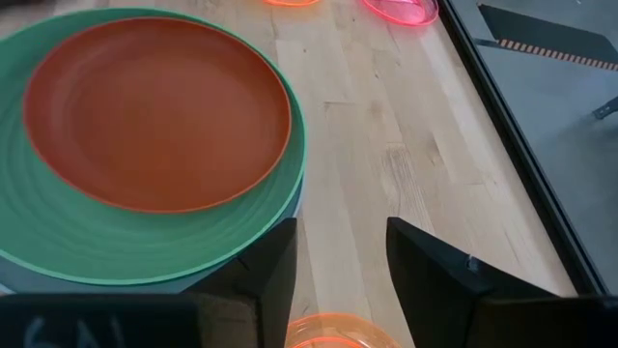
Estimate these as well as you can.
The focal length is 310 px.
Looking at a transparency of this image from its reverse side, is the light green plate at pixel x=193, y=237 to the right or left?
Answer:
Right
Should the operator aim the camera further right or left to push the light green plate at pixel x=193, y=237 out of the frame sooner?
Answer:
Right
